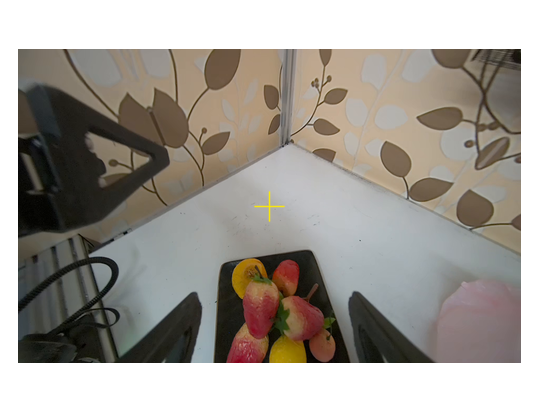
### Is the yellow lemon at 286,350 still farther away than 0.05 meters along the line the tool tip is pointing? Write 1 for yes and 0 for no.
1

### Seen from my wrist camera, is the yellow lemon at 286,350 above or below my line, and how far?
Down by 0.197 meters.

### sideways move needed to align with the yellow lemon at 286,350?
Right by 0.018 meters.

